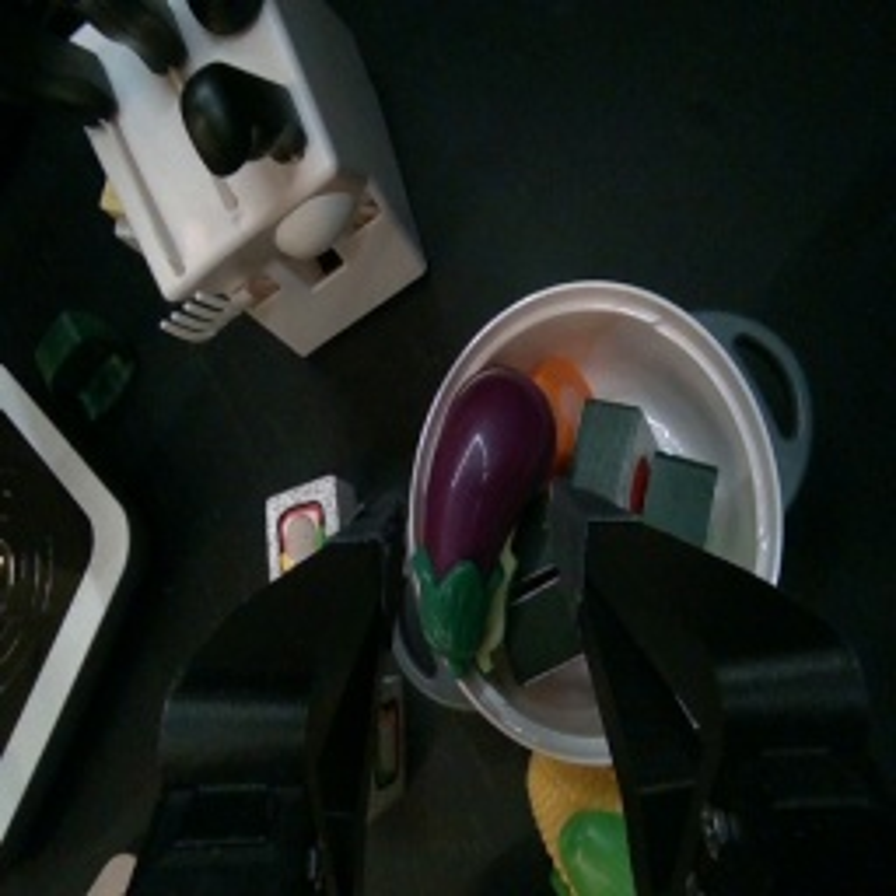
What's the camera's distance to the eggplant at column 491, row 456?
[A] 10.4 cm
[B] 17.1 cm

B

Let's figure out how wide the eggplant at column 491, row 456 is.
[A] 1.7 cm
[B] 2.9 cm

B

